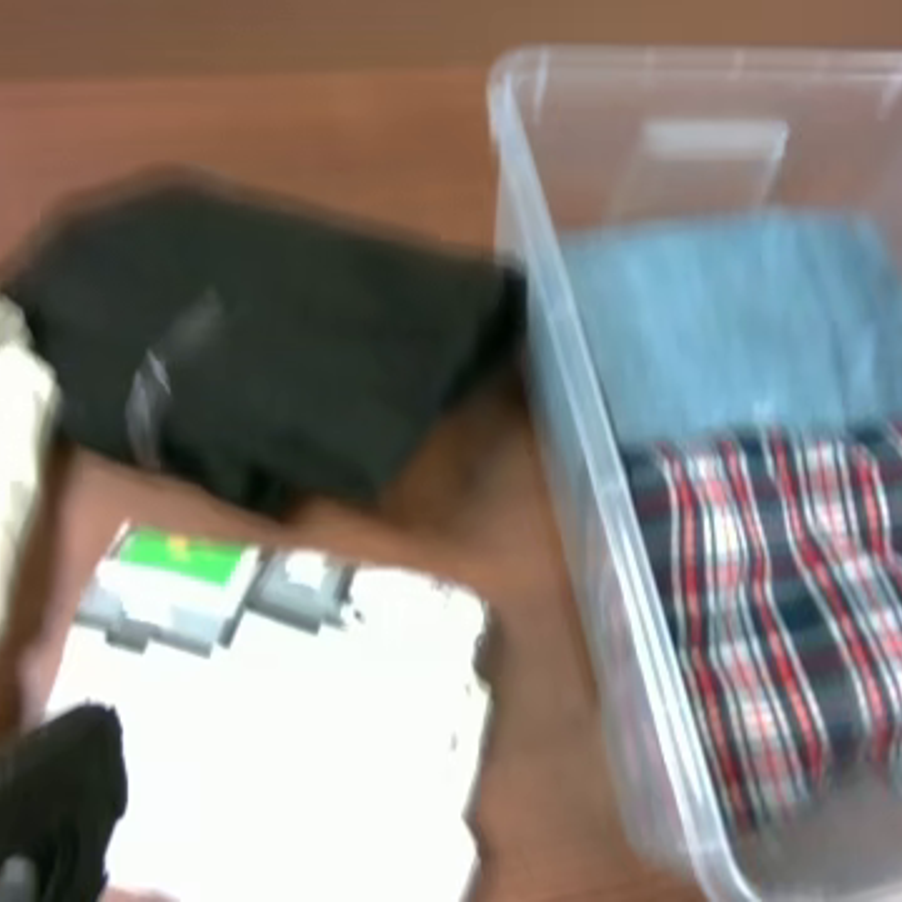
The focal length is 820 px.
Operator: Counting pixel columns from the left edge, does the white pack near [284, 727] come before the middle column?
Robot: yes
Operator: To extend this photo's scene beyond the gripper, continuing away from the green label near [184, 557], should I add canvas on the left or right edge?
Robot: right
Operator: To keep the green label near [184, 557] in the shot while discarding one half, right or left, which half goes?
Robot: right
